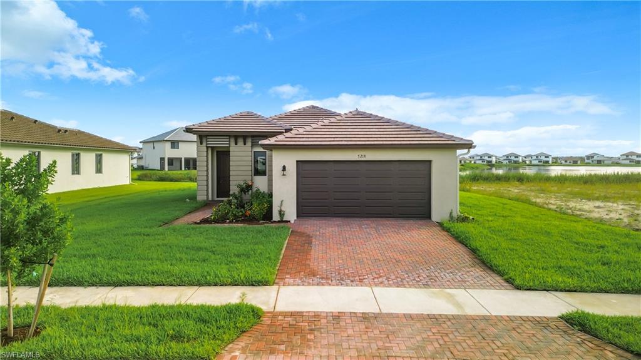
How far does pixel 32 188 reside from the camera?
11.7 feet

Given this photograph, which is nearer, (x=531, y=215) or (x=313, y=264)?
(x=313, y=264)

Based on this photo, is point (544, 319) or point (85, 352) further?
point (544, 319)

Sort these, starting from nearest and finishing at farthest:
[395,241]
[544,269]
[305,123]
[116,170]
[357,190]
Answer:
[544,269] → [395,241] → [357,190] → [305,123] → [116,170]

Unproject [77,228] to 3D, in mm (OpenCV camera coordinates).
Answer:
(-7524, 1495, 9648)

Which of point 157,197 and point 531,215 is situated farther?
point 157,197

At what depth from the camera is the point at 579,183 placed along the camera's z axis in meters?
27.9

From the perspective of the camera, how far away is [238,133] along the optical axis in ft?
45.6

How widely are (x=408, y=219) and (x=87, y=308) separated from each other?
9.35m

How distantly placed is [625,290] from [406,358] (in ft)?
15.2

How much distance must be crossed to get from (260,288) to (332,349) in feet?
6.90

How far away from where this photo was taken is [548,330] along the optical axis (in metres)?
4.01

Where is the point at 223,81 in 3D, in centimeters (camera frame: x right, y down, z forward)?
(-691, -698, 2209)

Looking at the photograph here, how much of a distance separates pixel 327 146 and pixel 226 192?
23.9 feet

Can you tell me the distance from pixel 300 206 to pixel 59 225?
8144mm

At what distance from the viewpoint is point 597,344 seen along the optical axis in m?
3.69

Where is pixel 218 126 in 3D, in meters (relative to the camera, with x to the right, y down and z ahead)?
(-4.69, -2.44, 14.26)

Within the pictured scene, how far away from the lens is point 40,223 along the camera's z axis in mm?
3529

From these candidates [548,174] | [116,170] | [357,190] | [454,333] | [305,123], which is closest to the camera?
[454,333]

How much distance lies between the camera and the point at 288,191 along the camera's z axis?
1127 cm

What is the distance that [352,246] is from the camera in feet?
26.3

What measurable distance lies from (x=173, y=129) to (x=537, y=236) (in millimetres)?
49275

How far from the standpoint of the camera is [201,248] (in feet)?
24.3
